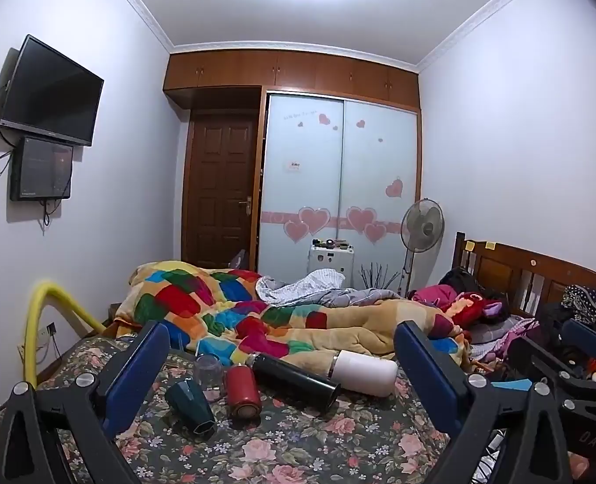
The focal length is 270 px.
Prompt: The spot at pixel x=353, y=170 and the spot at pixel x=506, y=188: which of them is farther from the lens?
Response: The spot at pixel x=353, y=170, by depth.

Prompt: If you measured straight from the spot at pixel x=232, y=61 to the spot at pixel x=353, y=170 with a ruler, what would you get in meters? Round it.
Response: About 1.6 m.

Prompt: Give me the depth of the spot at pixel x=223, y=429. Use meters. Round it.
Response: 0.4 m, roughly.

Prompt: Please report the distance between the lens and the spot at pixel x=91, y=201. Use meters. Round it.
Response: I'd say 1.3 m.

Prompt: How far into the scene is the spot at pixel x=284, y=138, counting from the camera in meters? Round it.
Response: Estimated at 2.3 m.

